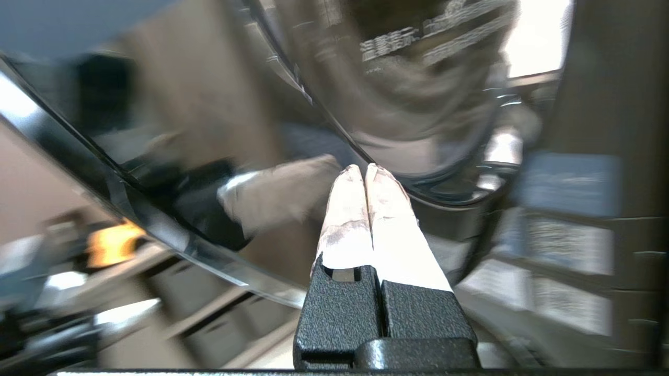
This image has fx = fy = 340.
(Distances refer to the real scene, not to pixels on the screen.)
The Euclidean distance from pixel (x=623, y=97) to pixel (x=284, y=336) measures 199.0 cm.
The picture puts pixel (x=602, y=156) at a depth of 44.9 cm.
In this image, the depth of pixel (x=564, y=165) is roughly 48.8 cm.
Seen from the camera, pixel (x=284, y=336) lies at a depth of 201.5 cm.
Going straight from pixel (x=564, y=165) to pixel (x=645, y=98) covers 11.9 cm.
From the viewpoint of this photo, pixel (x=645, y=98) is 40.2 cm away.
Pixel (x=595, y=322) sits 57.4 cm from the camera.
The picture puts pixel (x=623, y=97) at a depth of 40.9 cm.
